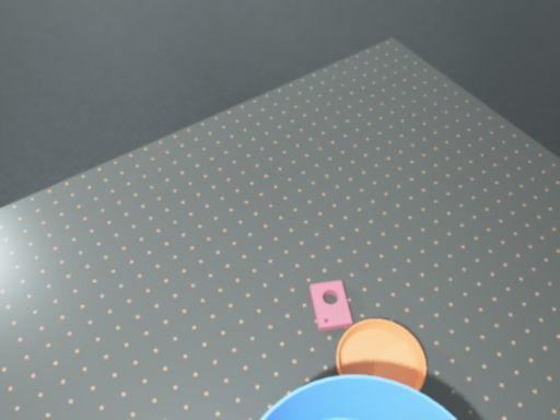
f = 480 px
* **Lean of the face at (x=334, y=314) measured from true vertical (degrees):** 89
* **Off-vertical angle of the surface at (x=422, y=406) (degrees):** 1
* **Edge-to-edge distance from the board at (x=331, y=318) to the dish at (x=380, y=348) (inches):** 0.4
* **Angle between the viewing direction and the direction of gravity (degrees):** 37
